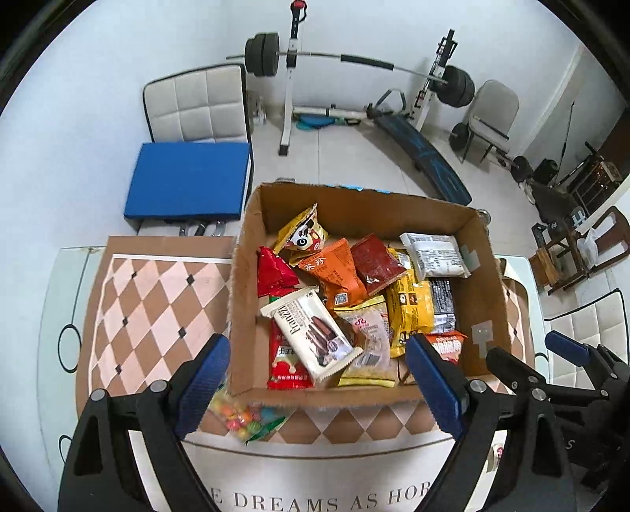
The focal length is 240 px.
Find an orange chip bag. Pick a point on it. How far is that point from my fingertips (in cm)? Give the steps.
Where the fingertips would meet: pixel (315, 334), depth ~ 13.1 cm
Orange chip bag: pixel (333, 265), depth ~ 31.7 cm
Forward = object depth - fingertip depth = 31.7 - 13.1 = 18.6 cm
Right of the fingertips ~ 2.4 cm
Down from the fingertips ~ -4.3 cm
Straight-line distance = sqrt(forward**2 + right**2 + down**2) = sqrt(18.6**2 + 2.4**2 + (-4.3)**2) = 19.2 cm
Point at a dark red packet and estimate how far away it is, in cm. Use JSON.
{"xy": [377, 267], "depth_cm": 32.1}
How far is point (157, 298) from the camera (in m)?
0.31
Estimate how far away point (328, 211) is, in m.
0.32
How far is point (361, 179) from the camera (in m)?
1.48
